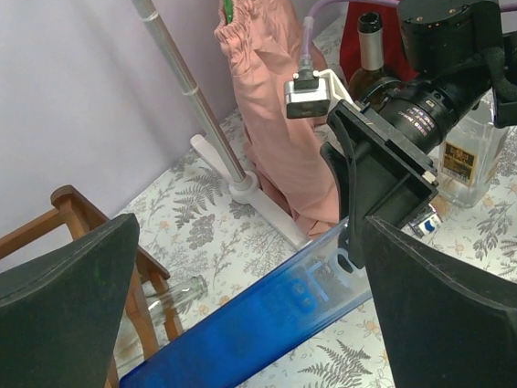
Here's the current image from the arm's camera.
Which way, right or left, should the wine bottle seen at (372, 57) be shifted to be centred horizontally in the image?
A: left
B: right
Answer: A
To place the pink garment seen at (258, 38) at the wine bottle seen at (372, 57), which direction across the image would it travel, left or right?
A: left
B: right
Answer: B
